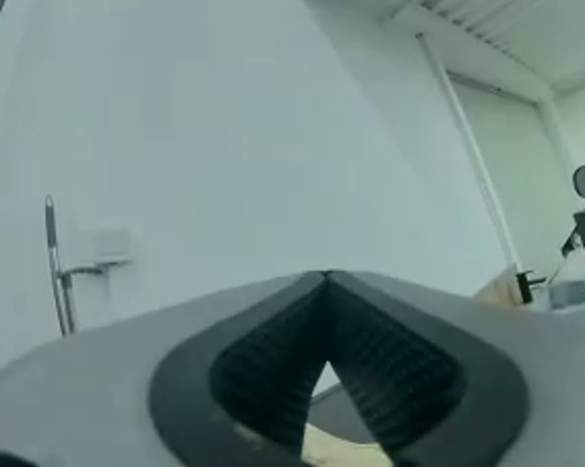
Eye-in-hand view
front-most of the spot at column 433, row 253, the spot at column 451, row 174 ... the spot at column 433, row 253
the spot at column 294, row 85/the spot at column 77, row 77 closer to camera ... the spot at column 77, row 77
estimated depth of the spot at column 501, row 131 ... 2.7 m
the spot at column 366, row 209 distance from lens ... 1.2 m
